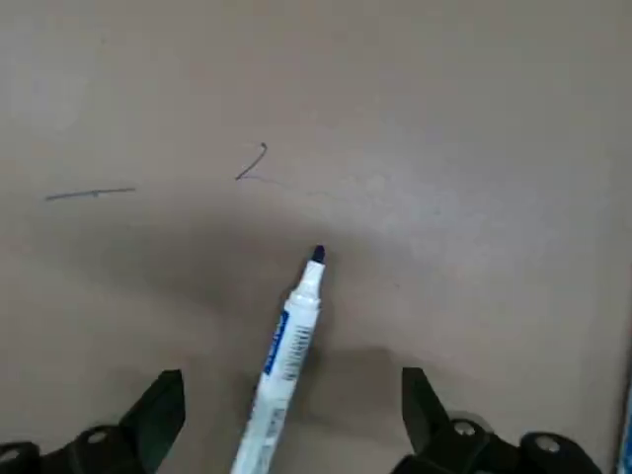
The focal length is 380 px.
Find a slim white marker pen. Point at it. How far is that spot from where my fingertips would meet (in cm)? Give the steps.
Where the fingertips would meet: pixel (296, 372), depth ≈ 15.6 cm
Slim white marker pen: pixel (281, 379), depth ≈ 16.2 cm
Forward = object depth - fingertip depth = 16.2 - 15.6 = 0.6 cm
Right of the fingertips ≈ -0.6 cm
Down from the fingertips ≈ 0.5 cm
Total distance = √(forward² + right² + down²) = √(0.6² + (-0.6)² + 0.5²) = 1.0 cm
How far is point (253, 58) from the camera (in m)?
0.170
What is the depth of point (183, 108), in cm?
17.2
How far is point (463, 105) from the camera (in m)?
0.166
